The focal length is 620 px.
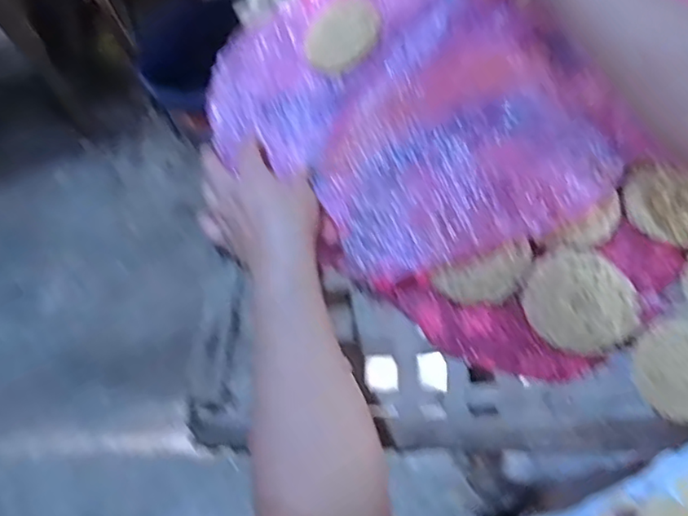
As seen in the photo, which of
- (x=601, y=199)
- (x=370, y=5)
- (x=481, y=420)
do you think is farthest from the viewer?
(x=370, y=5)

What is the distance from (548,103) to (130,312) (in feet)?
4.25

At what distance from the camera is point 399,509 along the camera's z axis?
58.2 centimetres

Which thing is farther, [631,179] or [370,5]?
[370,5]

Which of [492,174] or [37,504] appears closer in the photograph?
[492,174]

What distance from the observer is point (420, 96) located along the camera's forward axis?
0.50m

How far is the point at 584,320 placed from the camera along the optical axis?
0.43m

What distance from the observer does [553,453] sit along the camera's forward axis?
0.40 meters

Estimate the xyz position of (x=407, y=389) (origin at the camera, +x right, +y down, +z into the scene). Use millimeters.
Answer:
(46, 94, 438)

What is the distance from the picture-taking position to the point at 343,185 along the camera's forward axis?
0.51 meters

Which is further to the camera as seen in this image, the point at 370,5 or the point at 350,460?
the point at 370,5

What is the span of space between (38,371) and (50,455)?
213mm

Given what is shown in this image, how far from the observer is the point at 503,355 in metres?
0.44

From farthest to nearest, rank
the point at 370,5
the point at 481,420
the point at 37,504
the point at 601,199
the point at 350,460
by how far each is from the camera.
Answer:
1. the point at 37,504
2. the point at 370,5
3. the point at 601,199
4. the point at 481,420
5. the point at 350,460

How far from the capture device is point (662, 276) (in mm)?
444

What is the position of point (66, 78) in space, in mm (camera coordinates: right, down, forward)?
(-723, -470, 1672)

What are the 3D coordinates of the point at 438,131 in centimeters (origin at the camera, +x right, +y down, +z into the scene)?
(7.8, -10.4, 50.2)

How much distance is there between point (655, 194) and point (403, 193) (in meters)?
0.20

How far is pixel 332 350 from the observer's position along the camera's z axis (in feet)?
1.35

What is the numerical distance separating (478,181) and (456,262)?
0.07m

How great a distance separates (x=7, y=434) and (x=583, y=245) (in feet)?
4.67

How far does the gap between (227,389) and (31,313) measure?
1327 mm

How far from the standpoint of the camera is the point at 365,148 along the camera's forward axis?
0.51 metres
